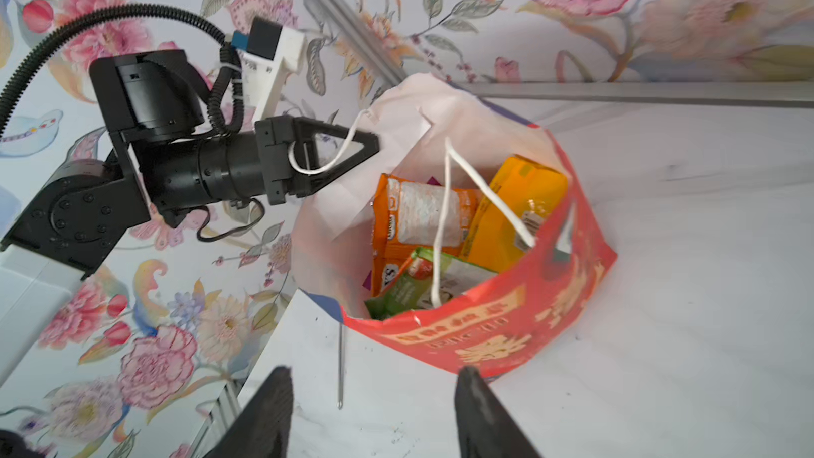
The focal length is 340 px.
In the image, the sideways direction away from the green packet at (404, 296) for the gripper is left.
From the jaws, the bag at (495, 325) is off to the right as seen in the photo.
